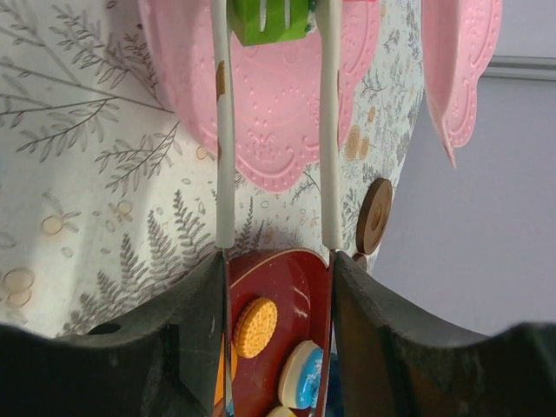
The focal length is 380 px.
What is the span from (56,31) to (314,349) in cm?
34.4

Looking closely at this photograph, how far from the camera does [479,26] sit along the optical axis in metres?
0.241

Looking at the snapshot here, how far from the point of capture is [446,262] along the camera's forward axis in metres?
0.632

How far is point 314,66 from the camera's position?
0.940 ft

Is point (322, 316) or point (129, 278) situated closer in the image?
point (129, 278)

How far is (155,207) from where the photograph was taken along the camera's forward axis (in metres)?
0.195

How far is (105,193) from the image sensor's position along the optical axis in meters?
0.168

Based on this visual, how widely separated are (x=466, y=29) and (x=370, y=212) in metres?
0.289

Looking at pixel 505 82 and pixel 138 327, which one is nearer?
pixel 138 327

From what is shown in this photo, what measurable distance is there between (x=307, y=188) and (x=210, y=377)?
244 mm

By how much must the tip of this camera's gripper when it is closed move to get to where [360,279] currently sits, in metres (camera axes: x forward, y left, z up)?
(-0.041, -0.023, 0.000)

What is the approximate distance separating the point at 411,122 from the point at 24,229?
22.31 inches

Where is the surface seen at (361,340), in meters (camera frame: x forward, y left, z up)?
(0.090, -0.020, -0.032)

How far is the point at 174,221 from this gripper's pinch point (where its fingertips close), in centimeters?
8.4

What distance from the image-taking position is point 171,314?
0.275ft

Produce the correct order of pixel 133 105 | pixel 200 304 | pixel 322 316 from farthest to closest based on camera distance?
pixel 322 316, pixel 133 105, pixel 200 304

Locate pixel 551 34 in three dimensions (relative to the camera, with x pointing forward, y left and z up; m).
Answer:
(0.513, -0.377, 0.240)

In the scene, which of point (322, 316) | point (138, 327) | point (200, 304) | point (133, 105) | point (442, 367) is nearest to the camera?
point (442, 367)

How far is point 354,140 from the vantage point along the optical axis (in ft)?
1.342

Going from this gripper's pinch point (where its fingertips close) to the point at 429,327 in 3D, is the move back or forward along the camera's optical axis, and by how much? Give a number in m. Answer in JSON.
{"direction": "back", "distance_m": 0.076}

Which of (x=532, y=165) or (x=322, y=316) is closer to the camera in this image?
(x=322, y=316)

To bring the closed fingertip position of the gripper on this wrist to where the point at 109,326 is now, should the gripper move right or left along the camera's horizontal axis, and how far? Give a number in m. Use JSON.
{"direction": "left", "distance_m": 0.035}

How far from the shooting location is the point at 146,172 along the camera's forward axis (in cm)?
18.4

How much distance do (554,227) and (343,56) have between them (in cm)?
47.2

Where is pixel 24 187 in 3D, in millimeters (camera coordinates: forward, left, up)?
(139, 94, 8)

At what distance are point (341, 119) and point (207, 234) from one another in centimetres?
15.6

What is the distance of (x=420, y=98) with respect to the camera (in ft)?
1.989
